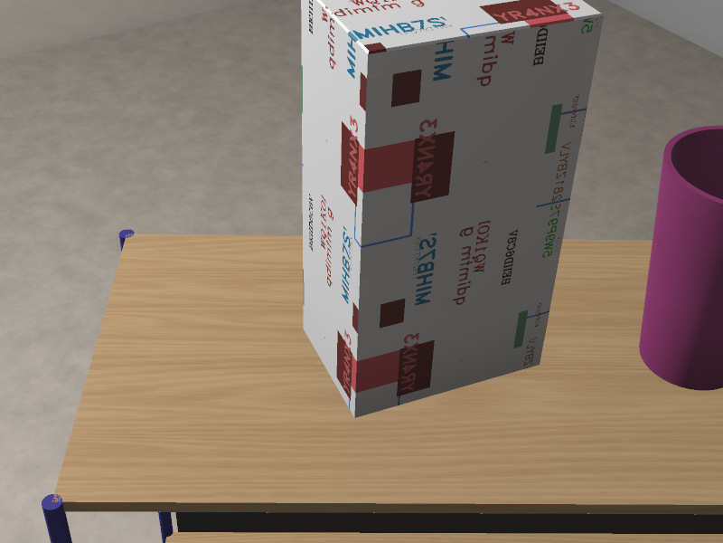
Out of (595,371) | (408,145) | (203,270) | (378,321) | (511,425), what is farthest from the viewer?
(203,270)

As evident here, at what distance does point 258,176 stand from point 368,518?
1.47 meters

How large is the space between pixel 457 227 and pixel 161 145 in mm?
2490

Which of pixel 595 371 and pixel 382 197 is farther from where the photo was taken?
pixel 595 371

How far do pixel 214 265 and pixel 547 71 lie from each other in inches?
9.06

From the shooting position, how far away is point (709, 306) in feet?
1.47

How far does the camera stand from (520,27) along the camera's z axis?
373 millimetres

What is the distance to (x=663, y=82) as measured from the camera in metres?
3.20

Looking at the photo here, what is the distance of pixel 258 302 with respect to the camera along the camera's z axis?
52.5 centimetres

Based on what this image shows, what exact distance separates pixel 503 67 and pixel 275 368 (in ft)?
0.61

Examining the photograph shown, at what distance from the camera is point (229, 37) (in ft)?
11.04

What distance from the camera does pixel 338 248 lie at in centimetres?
43.0

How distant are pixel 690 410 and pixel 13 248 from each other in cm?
218.5

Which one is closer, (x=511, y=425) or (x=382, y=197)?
(x=382, y=197)

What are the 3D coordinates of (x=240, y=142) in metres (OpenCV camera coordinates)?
(-0.334, -0.357, 2.839)

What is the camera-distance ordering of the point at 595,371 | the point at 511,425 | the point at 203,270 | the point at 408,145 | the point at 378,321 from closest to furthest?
the point at 408,145, the point at 378,321, the point at 511,425, the point at 595,371, the point at 203,270

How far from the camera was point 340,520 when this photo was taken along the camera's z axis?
139.2 cm

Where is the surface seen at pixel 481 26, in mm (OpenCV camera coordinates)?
(43, -89, 372)

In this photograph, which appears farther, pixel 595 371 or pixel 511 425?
pixel 595 371

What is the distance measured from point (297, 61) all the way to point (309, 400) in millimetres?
2872

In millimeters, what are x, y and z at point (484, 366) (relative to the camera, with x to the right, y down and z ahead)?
(58, 44, 478)

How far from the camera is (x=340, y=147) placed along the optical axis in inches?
15.75

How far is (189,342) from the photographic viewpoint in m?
0.50
